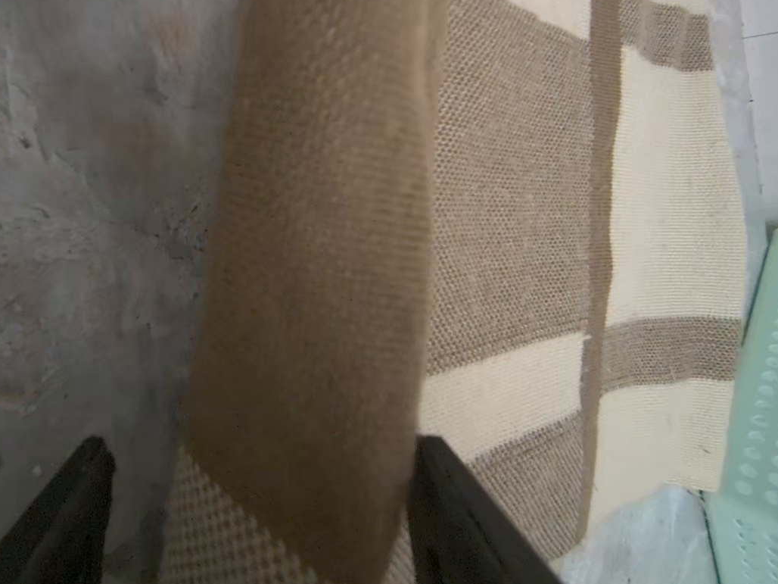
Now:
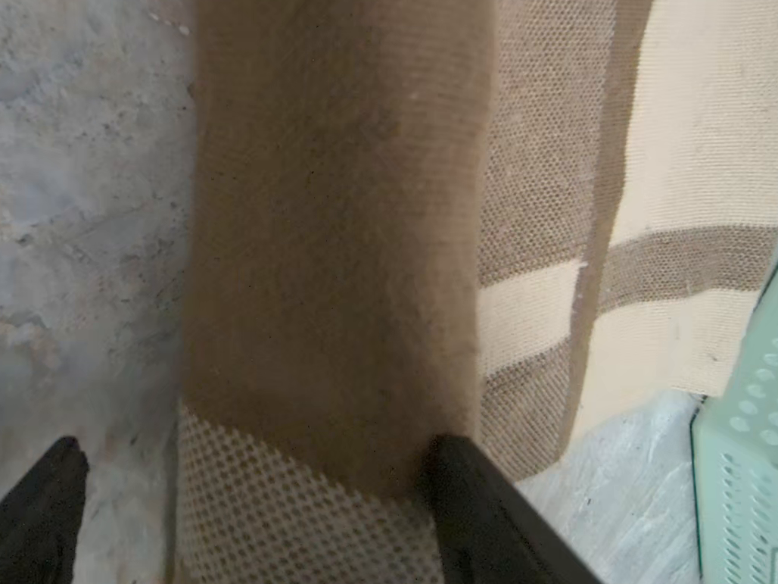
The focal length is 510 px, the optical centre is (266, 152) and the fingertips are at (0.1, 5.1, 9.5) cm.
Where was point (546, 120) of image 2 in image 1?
[550, 203]
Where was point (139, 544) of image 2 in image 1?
out of view
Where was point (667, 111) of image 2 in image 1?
[638, 209]
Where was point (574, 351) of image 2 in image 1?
[585, 424]
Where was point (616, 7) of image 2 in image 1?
[593, 116]
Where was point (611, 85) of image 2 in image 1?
[595, 180]
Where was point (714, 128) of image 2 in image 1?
[674, 228]
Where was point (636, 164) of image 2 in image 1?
[619, 252]
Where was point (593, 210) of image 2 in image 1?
[590, 288]
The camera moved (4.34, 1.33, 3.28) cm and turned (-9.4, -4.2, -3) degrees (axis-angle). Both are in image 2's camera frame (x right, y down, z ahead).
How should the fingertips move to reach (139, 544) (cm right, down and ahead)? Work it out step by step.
Same point in image 1: out of view, so can't triangulate
Depth ≈ 12.2 cm
Right of the camera ≈ -3.0 cm
Down from the camera ≈ 8.7 cm
Offset = (right, down, depth) − fingertips = (-3.0, 8.7, 12.2) − (0.1, 5.1, 9.5) = (-3.1, 3.6, 2.7) cm
Would closing now pinch that exact spot? no
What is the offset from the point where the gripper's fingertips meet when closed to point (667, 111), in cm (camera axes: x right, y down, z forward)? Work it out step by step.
Same point in image 1: (638, 209)
Lens distortion: small, but non-square pixels can throw off triangulation
Depth ≈ 21.2 cm
Right of the camera = (x − centre x) × depth / focal length = (667 − 266) × 21.2 / 510 = 16.7 cm
Down from the camera = (y − centre y) × depth / focal length = (111 − 152) × 21.2 / 510 = -1.7 cm
Offset = (right, down, depth) − fingertips = (16.7, -1.7, 21.2) − (0.1, 5.1, 9.5) = (16.6, -6.8, 11.7) cm
Would closing now pinch that exact spot? no
